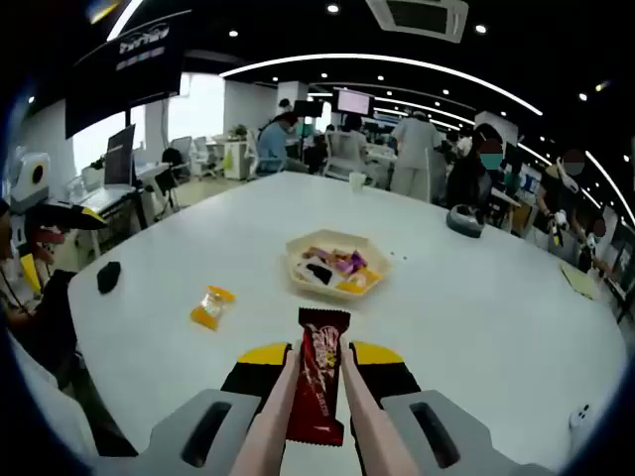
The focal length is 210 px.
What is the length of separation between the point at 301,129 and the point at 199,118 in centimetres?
267.2

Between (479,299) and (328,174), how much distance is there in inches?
83.57

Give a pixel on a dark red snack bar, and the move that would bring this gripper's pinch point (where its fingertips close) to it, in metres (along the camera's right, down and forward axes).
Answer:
[317,381], offset (-0.013, 0.024, -0.025)

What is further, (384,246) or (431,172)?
(431,172)

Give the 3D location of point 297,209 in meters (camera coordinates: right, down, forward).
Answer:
(-0.078, -0.114, 0.672)

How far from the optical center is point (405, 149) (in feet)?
6.38

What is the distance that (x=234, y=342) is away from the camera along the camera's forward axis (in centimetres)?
25.6

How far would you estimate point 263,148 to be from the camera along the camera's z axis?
2137mm

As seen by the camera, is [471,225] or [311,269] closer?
[311,269]

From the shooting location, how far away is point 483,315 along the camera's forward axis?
32.0 centimetres

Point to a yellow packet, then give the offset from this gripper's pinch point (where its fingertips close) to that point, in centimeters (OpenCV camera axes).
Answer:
(211, 305), offset (-18.3, 4.1, 16.1)

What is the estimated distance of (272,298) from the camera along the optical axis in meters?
0.34

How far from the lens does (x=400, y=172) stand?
2.10 metres

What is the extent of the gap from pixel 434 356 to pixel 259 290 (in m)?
0.31

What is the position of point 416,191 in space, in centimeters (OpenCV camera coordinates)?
(107.1, -59.7, 214.2)

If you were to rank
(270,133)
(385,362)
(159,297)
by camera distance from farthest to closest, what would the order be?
(270,133)
(159,297)
(385,362)

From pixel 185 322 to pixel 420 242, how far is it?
59.7 centimetres

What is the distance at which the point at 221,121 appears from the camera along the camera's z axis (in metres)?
4.26

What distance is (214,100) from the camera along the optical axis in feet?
12.56

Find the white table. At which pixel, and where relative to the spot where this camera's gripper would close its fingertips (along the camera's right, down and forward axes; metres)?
(466, 297), offset (0.307, 0.061, 0.240)
